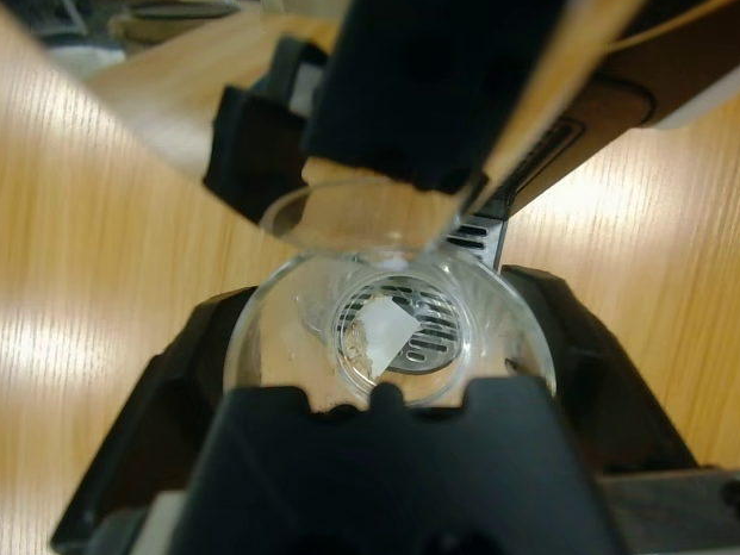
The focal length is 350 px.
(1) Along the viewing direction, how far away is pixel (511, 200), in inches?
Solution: ~5.4 in
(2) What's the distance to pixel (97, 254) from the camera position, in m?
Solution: ~0.206 m
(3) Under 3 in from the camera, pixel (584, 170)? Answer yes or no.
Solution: no
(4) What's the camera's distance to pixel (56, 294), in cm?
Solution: ~20.9 cm
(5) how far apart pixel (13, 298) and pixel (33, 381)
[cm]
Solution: ~5.1 cm
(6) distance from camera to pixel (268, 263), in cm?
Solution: ~19.4 cm
